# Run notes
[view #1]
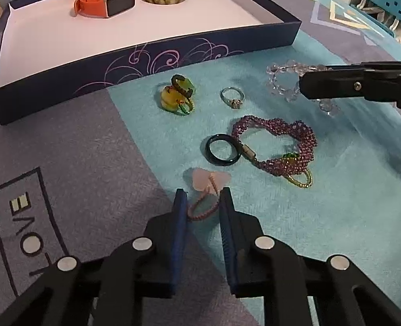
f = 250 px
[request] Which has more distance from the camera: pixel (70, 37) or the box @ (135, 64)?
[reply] pixel (70, 37)
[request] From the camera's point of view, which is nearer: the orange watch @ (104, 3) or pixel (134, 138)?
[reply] pixel (134, 138)
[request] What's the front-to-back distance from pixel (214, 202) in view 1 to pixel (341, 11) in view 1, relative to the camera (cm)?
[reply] 22.3
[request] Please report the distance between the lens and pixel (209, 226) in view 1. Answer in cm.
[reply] 12.5
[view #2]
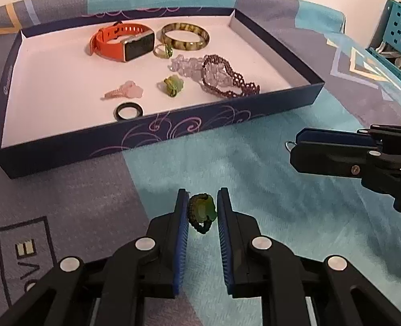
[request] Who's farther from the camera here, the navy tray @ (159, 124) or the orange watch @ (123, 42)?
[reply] orange watch
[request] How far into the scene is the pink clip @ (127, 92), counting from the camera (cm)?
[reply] 19.6
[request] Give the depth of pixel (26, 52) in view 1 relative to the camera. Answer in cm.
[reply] 17.5
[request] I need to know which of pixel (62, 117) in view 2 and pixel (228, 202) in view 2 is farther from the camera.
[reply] pixel (62, 117) in view 2
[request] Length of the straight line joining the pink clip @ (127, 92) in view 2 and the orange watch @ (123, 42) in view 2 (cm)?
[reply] 6.0
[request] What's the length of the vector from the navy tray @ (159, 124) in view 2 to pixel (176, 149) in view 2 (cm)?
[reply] 2.6
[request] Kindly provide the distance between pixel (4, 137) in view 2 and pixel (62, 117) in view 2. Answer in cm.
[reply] 5.4
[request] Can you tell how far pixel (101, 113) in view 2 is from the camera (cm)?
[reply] 18.4
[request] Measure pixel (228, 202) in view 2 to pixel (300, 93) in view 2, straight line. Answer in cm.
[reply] 16.0
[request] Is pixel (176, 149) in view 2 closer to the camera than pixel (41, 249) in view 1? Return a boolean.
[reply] false
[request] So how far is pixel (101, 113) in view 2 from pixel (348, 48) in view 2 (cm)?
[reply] 48.1
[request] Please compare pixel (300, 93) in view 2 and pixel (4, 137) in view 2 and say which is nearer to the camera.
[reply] pixel (4, 137) in view 2
